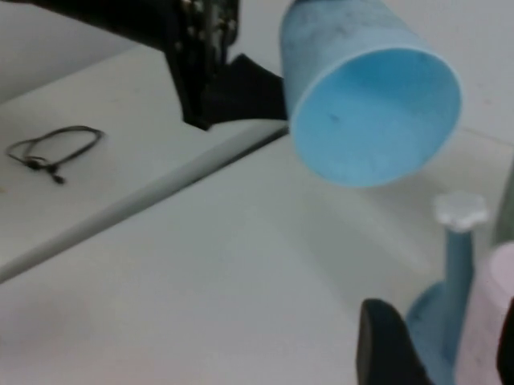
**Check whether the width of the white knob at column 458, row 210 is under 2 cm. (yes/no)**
No.

